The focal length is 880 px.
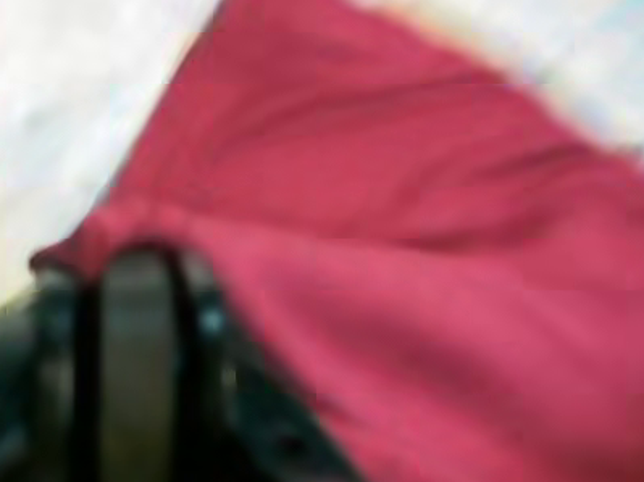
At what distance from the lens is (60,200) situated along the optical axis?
31.8 cm

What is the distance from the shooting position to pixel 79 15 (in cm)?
36.1

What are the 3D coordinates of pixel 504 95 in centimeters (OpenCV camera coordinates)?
(8.6, -7.0, 48.1)

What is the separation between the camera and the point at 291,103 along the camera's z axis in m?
0.394

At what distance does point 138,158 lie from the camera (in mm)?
345

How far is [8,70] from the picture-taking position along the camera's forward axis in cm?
32.8

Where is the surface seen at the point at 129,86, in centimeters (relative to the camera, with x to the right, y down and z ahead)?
(-7.9, -6.3, 36.1)

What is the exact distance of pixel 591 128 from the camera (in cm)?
56.5

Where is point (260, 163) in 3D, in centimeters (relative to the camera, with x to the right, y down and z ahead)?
(-2.6, -3.1, 36.6)

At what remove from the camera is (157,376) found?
3.70 inches

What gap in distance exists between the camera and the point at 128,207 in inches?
12.99

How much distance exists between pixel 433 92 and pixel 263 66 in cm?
9.3

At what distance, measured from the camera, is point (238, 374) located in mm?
96
